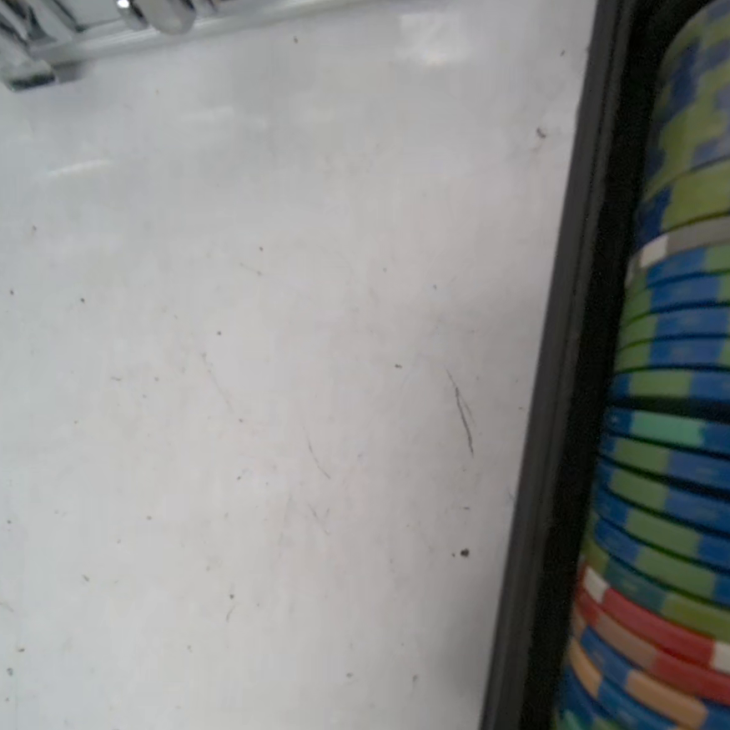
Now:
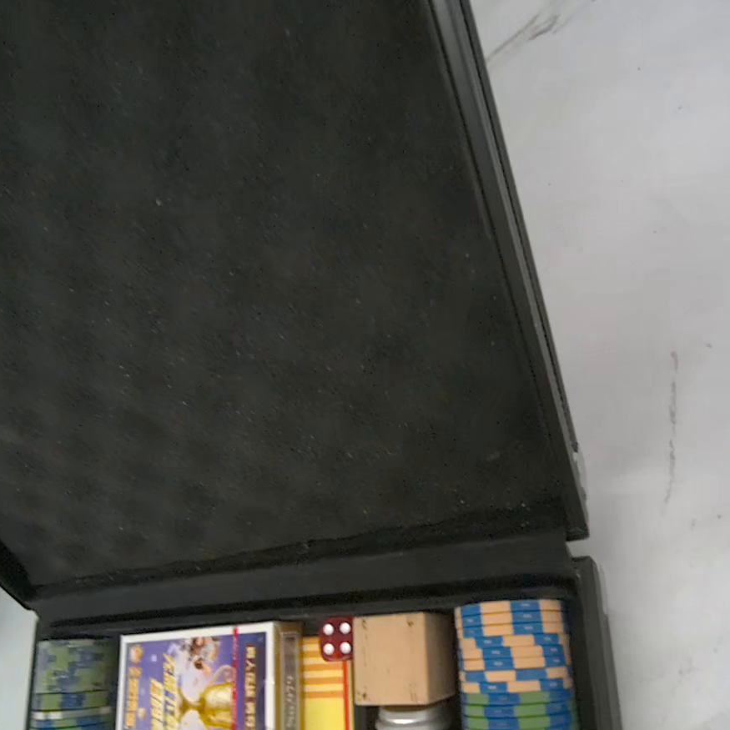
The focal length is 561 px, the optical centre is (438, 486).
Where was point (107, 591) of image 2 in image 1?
out of view
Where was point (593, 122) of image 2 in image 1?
out of view
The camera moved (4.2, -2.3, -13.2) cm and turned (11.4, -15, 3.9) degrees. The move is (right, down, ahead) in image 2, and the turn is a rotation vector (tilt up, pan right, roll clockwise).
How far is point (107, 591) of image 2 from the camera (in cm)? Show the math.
In image 1: out of view, so can't triangulate
Depth by eye ≈ 26.5 cm
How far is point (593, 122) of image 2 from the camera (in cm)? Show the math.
In image 1: out of view, so can't triangulate
Depth by eye ≈ 26.0 cm
